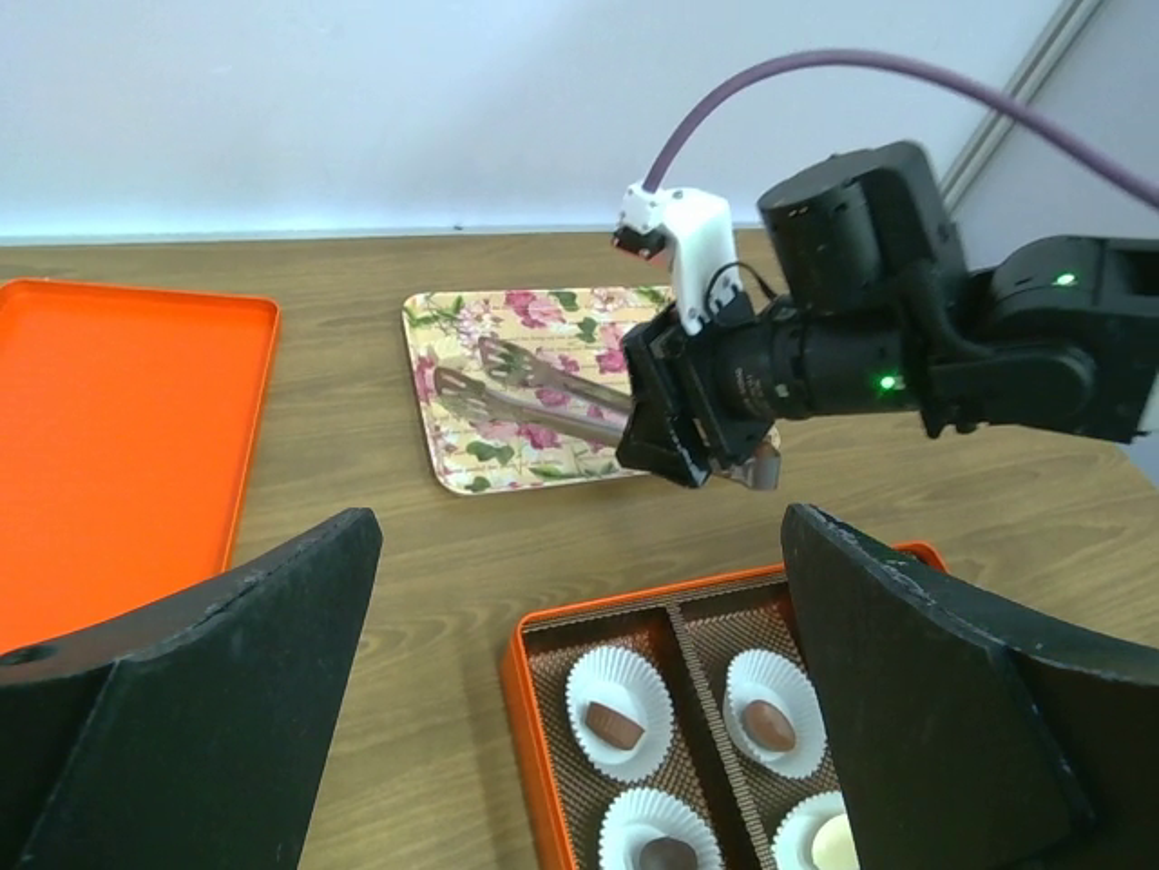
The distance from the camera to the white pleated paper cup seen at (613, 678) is 0.446m.
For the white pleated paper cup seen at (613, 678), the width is 0.062m.
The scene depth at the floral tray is 0.655m.
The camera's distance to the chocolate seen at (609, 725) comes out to 0.426m.
